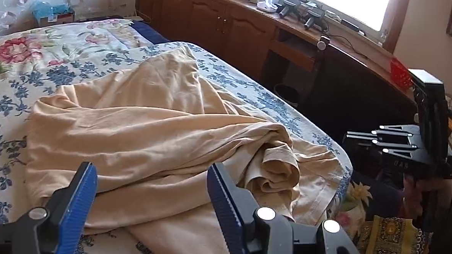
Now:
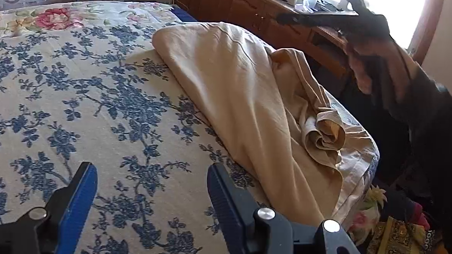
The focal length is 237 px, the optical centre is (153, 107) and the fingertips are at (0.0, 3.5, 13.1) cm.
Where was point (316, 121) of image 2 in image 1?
[261, 163]
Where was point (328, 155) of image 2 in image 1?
[280, 195]
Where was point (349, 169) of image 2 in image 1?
[309, 204]
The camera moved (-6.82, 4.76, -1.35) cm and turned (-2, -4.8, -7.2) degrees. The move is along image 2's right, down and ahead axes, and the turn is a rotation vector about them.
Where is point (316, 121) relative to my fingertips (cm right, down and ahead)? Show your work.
Same point in image 1: (261, 163)
Lens distortion: noticeable, but triangulation still works here
With the camera's turn undone = (261, 163) rotated by (2, 4.8, 7.2) degrees = (277, 171)
Shift in y = 171 - 121 = 50 px
Pixels from centre = 171 - 107 = 64 px
Depth = (focal length * move down - pixels from centre * move ahead) / shift = (237 * 4.76 - 64 * (-1.35)) / 50 = (1128.12 - (-86.4)) / 50 = 1214.52 / 50 = 24.3 cm
Right of the camera: about 20.3 cm
Down from the camera: about 1.8 cm
From the fingertips = (right, down, depth) - fingertips = (20.3, 1.8, 24.3) - (0.0, 3.5, 13.1) = (20.3, -1.7, 11.2) cm
If I closed now, would that point be between the fingertips? no
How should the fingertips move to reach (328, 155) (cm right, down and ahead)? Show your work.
Same point in image 1: (280, 195)
Lens distortion: too large to triangulate
Depth: about 22.3 cm
Right of the camera: about 21.1 cm
Down from the camera: about 5.8 cm
From the fingertips = (right, down, depth) - fingertips = (21.1, 5.8, 22.3) - (0.0, 3.5, 13.1) = (21.1, 2.3, 9.2) cm
If I closed now, would that point be between the fingertips? no
